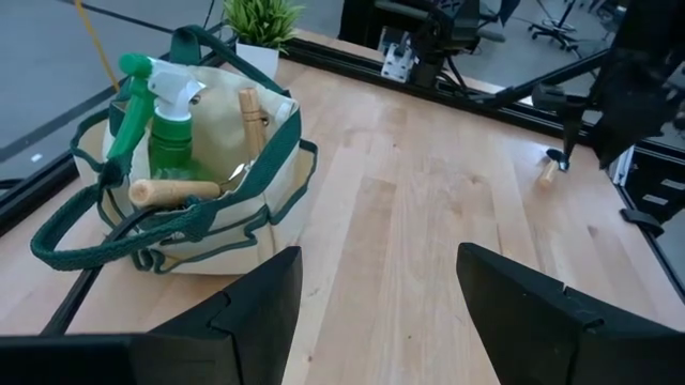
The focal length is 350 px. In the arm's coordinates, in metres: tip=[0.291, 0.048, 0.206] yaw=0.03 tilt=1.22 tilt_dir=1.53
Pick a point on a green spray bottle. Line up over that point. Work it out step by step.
Green spray bottle: pixel (161, 118)
Going straight down, the gripper lands: below the image
Offset right in the image ≈ -0.143 m
Offset up in the image ≈ 0.173 m
Image right, in the arm's axes = (cos(yaw), sin(yaw)) = (cos(0.03), sin(0.03)) = (1.000, 0.030)
Image up, in the arm's axes = (-sin(yaw), cos(yaw)) = (-0.030, 1.000)
Move = offset right × image right + offset up × image up = -0.143 × (1.000, 0.030) + 0.173 × (-0.030, 1.000) = (-0.148, 0.169) m
Goal = tip + move = (0.291, 0.048) + (-0.148, 0.169) = (0.143, 0.217) m
Length of the move = √((-0.148)² + 0.169²) = 0.225 m
Already lined up (within 0.02 m)? 0.225 ≥ 0.02, so no
